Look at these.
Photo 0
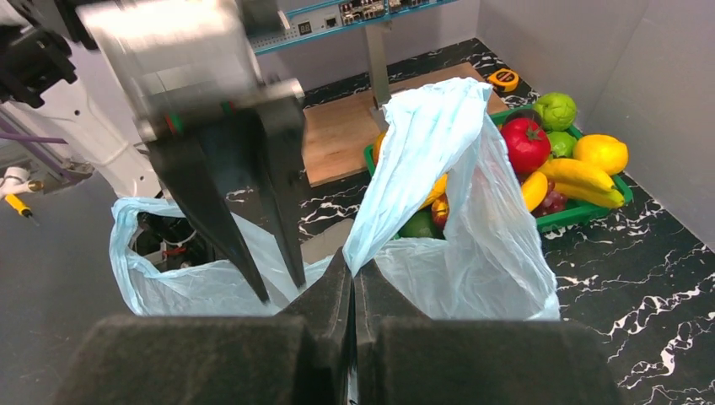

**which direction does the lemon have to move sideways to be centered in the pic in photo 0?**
left

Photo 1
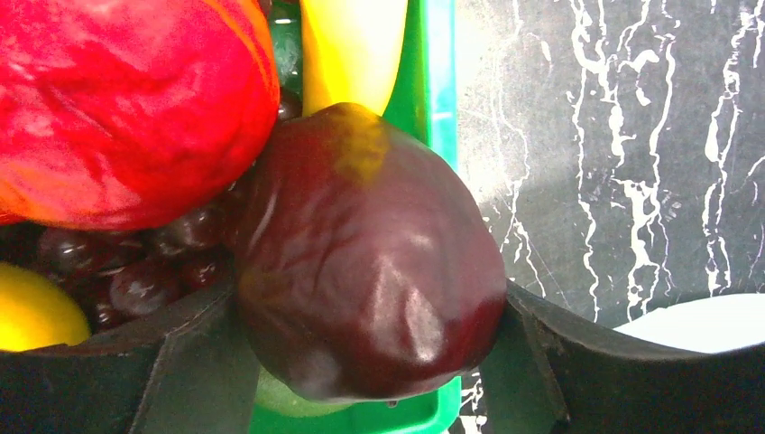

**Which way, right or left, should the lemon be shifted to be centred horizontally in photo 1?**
right

